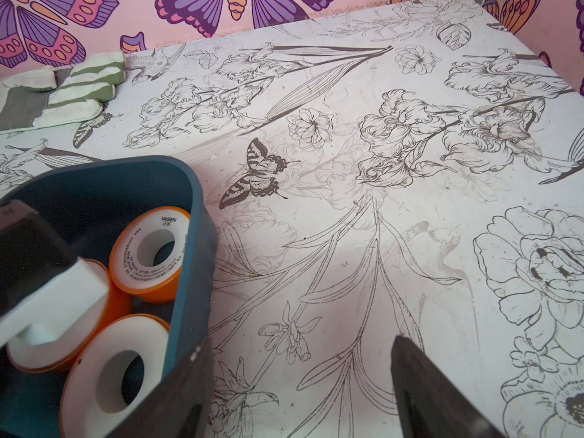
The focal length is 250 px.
[request] How much should the claw move across and up or down to aim at the box @ 192,239 in m? A rough figure will do. Format: JSON Positive means right and up.
[reply] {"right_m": -0.07, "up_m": 0.00}
[request] In gripper-forward terms, how far away is the box @ 192,239 from the tips in m? A rough figure will do. Format: JSON
[reply] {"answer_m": 0.07}
